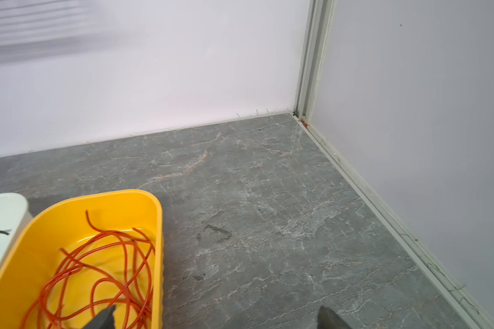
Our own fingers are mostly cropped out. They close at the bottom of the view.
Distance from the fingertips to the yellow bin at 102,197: 10 inches.
